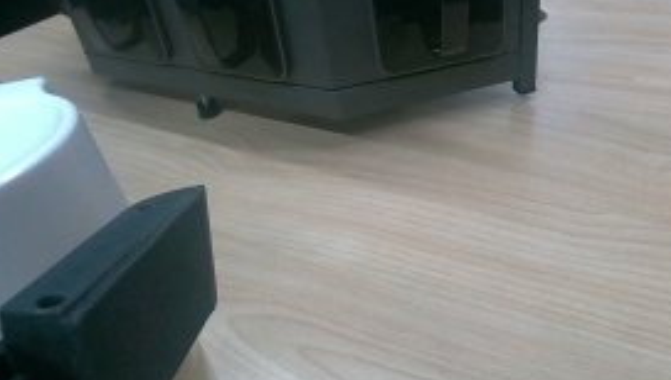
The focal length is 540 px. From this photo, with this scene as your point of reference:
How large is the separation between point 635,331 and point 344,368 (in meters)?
0.119

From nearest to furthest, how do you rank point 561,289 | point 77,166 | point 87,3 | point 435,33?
point 77,166 → point 561,289 → point 435,33 → point 87,3

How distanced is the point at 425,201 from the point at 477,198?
28 millimetres

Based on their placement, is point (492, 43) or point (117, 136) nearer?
point (492, 43)

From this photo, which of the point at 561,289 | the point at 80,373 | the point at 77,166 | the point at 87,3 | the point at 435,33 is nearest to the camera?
the point at 80,373

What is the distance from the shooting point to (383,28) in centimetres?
30.8

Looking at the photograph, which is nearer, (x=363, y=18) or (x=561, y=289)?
(x=561, y=289)

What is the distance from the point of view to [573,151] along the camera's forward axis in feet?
1.008

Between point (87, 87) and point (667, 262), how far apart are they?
0.471 meters

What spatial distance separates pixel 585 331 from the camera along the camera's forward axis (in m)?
0.211

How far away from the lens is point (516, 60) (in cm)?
33.5

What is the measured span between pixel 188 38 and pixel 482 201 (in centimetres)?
22.9

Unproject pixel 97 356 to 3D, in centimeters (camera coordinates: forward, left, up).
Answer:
(6.8, 2.8, -2.0)

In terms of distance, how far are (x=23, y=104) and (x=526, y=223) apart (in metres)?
0.217

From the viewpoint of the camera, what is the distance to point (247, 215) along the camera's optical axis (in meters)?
0.310

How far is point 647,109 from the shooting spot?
32.9 centimetres

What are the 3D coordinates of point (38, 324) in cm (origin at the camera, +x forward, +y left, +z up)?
(6.5, 3.3, -1.5)

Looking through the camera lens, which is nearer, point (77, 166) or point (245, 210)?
point (77, 166)

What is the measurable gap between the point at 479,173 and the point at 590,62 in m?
0.169

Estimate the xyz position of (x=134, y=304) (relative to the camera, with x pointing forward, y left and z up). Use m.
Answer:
(0.076, 0.026, -0.015)

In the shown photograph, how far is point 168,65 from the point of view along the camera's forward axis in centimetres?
41.0

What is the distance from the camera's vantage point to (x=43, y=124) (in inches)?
5.68

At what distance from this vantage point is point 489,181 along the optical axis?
0.298m
